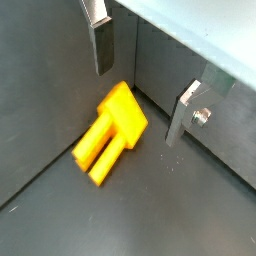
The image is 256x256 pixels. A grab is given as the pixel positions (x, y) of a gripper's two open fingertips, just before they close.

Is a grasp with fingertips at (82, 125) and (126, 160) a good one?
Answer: Yes

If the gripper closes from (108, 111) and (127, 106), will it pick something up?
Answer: No

